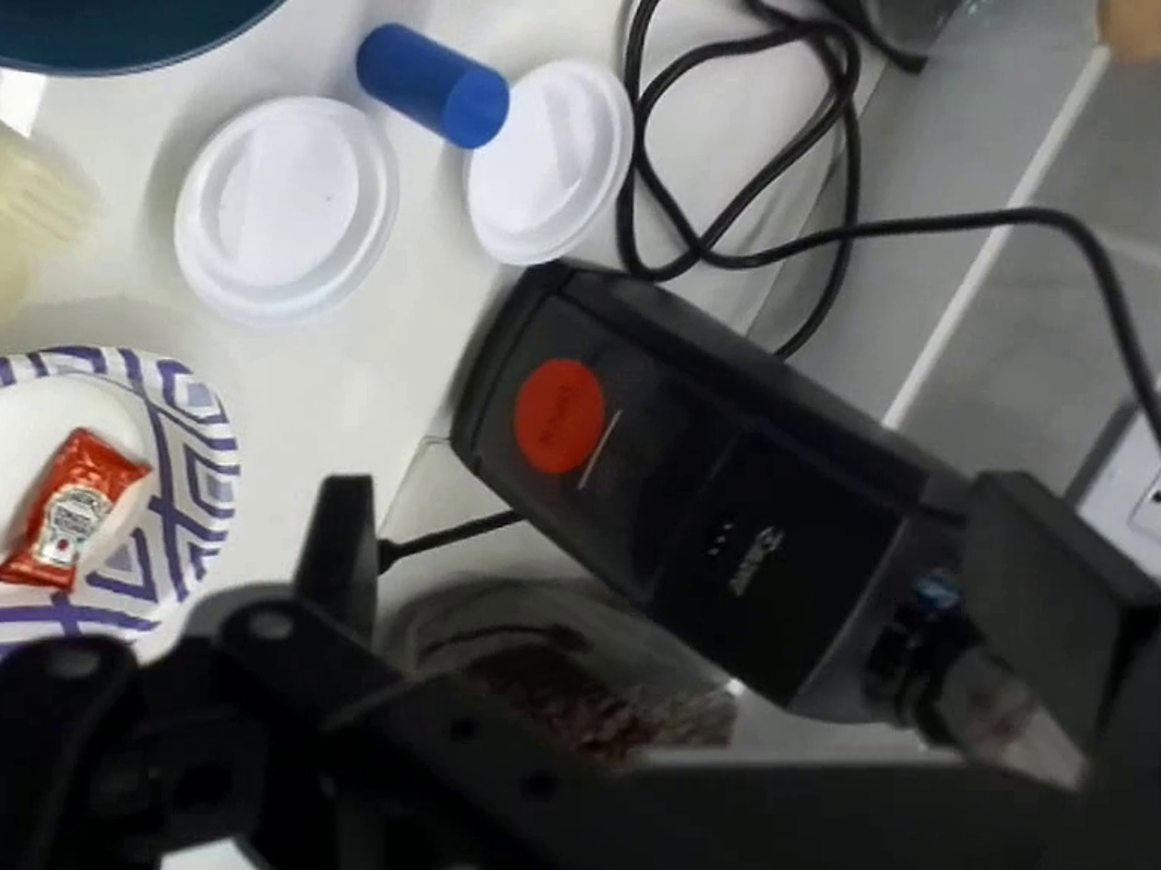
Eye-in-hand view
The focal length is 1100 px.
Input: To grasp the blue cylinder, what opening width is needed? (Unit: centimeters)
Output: 2.8 cm
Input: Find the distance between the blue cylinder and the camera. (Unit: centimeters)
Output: 39.0 cm
